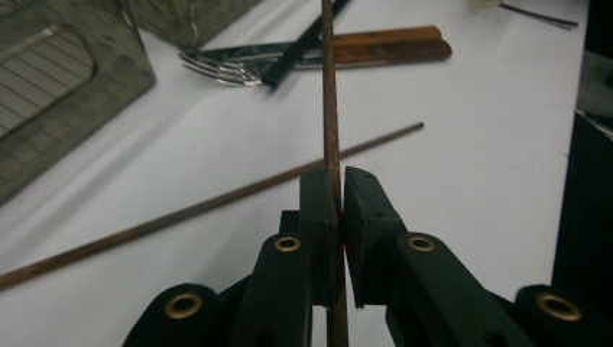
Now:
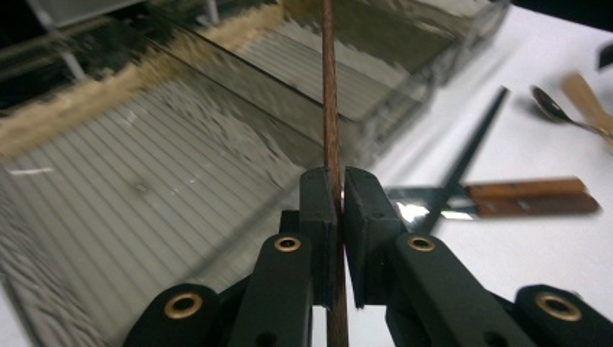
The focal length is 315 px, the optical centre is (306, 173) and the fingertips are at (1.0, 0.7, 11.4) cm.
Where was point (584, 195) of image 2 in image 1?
[441, 42]
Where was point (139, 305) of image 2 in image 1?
out of view
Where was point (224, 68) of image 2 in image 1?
out of view
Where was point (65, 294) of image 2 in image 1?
out of view
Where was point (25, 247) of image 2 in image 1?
out of view
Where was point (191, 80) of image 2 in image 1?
out of view
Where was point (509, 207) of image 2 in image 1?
[367, 54]
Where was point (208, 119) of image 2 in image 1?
out of view
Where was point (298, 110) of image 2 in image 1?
out of view
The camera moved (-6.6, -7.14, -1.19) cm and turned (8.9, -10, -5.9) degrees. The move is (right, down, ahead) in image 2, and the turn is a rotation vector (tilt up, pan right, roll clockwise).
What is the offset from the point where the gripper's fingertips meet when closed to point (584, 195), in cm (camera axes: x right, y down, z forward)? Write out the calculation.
In image 1: (441, 42)
Lens distortion: small
With the camera's turn undone = (441, 42) rotated by (-8.9, 10, 5.9) degrees = (514, 104)
Disparity in y = 104 - 195 = -91 px
Pixels from centre = 104 - 173 = -69 px
Depth = (focal length · move down - pixels from centre · move ahead) / disparity = (315 · (-7.14) - (-69) · (-1.19)) / (-91) = (-2249.1 - 82.11) / (-91) = -2331.21 / (-91) = 25.6 cm
Right of the camera ≈ 22.9 cm
Down from the camera ≈ 1.8 cm
Offset = (right, down, depth) - fingertips = (22.9, 1.8, 25.6) - (1.0, 0.7, 11.4) = (21.9, 1.1, 14.2) cm
Between the fingers? no
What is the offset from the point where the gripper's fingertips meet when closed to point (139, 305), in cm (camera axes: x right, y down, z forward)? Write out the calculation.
In image 1: out of view, so can't triangulate
Depth by eye ≈ 20.1 cm
Right of the camera ≈ -10.8 cm
Down from the camera ≈ 8.5 cm
Offset = (right, down, depth) - fingertips = (-10.8, 8.5, 20.1) - (1.0, 0.7, 11.4) = (-11.8, 7.8, 8.7) cm
Between the fingers? no
